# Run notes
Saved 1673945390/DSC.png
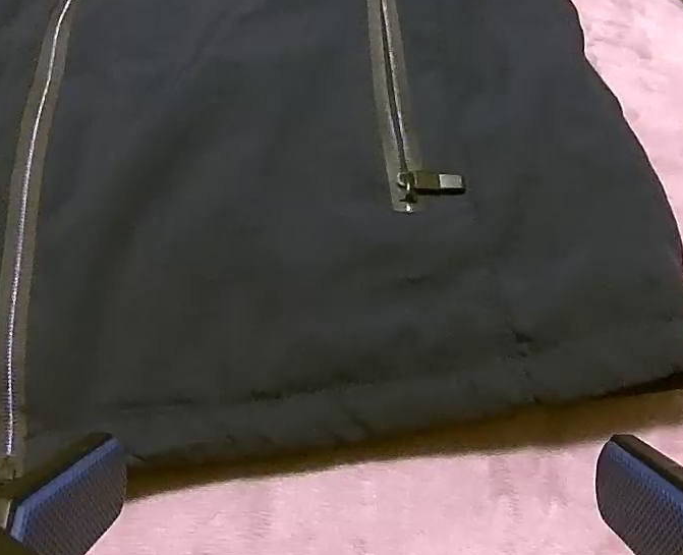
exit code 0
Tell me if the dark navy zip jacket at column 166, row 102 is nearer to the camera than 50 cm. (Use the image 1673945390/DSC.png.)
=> Yes.
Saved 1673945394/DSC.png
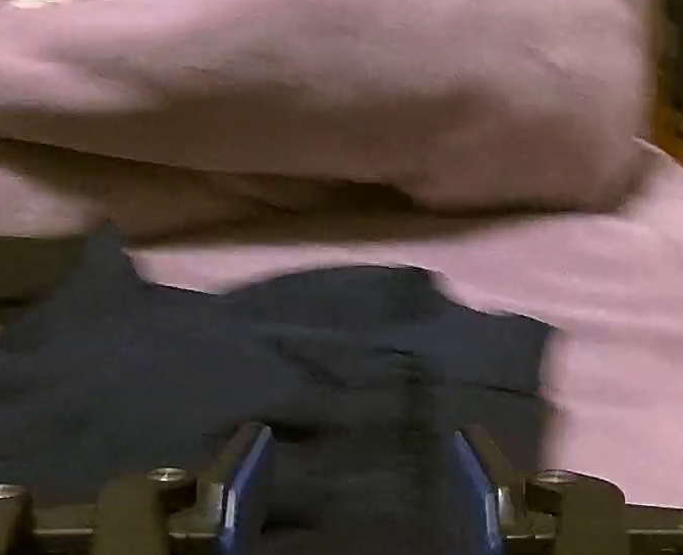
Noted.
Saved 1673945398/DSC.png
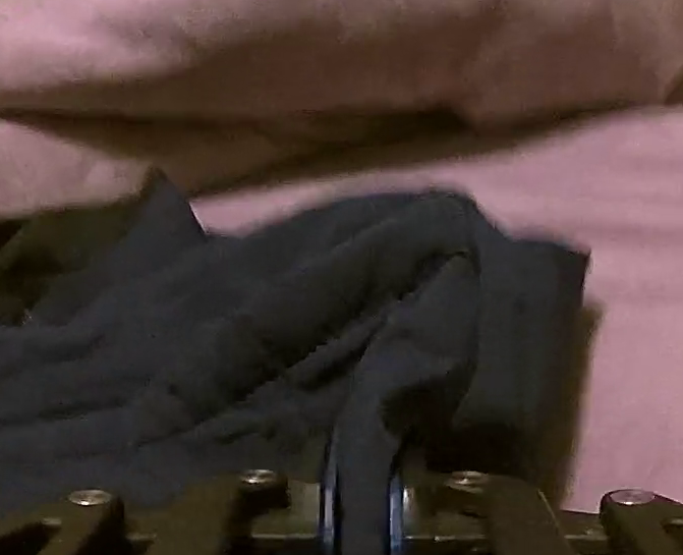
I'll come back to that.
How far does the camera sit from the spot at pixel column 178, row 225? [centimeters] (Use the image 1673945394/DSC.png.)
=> 50.0 cm.
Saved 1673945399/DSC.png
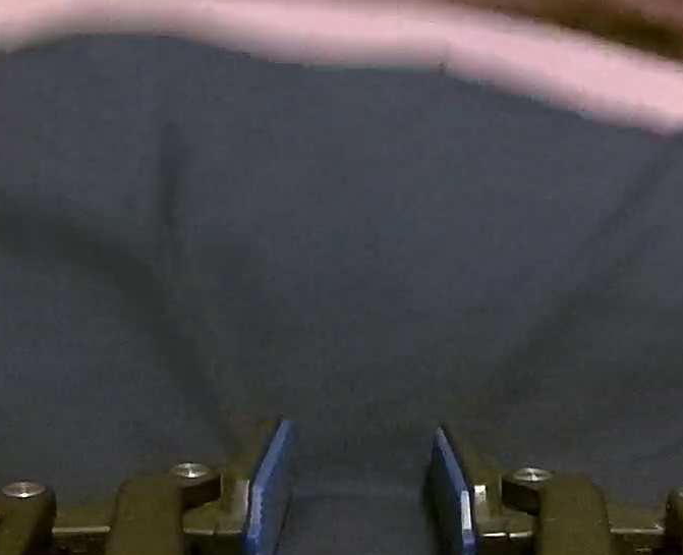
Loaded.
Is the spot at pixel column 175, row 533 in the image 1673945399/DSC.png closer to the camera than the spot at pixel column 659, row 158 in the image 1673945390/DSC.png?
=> Yes.
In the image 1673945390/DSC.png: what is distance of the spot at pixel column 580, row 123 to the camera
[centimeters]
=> 34.6 cm.
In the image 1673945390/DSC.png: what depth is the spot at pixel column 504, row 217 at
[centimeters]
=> 32.0 cm.
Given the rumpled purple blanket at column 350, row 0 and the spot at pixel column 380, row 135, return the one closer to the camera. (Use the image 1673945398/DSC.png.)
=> The rumpled purple blanket at column 350, row 0.
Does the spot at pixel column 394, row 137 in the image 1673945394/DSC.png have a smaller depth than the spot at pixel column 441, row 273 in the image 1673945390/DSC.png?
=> No.
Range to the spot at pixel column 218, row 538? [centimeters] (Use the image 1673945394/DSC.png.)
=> 9.3 cm.
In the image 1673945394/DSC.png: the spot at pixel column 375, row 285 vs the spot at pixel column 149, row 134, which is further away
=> The spot at pixel column 149, row 134.
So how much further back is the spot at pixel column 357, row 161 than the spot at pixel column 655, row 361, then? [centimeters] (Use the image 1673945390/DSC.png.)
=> 4.8 cm.
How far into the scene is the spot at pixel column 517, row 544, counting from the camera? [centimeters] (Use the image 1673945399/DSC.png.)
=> 9.3 cm.
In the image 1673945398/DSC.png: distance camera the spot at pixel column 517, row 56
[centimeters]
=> 43.6 cm.
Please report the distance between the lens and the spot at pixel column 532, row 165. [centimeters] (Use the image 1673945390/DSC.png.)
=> 33.4 cm.
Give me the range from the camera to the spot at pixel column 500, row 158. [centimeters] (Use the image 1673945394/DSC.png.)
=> 46.5 cm.
